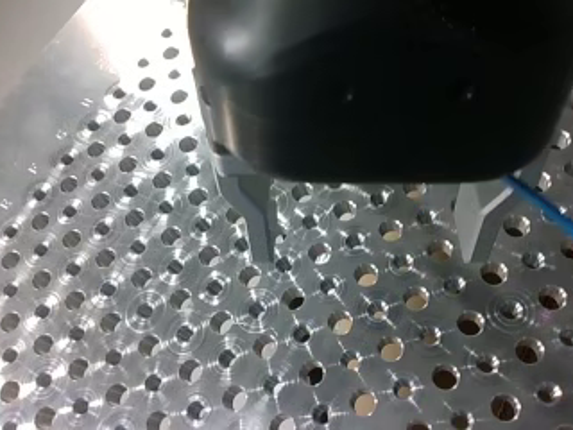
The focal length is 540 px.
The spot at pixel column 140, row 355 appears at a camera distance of 20.2 centimetres.
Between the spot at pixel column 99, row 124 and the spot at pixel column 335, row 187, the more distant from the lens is the spot at pixel column 99, row 124.
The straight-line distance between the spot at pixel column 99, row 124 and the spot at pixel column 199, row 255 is 9.0 centimetres.
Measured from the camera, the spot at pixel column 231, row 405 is 18.5 centimetres away.
